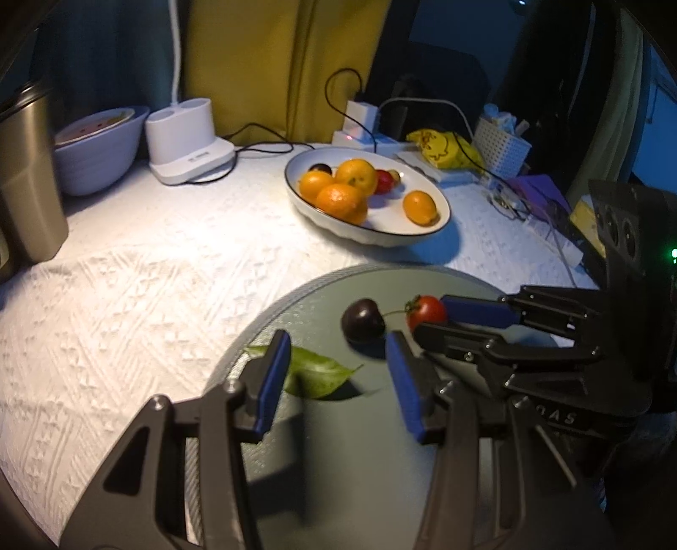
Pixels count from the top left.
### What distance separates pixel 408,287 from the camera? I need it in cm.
Around 20.1 cm

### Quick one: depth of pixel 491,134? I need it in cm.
Around 39.3 cm

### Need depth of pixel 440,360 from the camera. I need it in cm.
Around 15.8 cm

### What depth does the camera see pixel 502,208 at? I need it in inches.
Around 14.3 in

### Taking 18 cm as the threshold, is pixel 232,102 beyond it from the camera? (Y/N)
Y

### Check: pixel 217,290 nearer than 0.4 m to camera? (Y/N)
Y

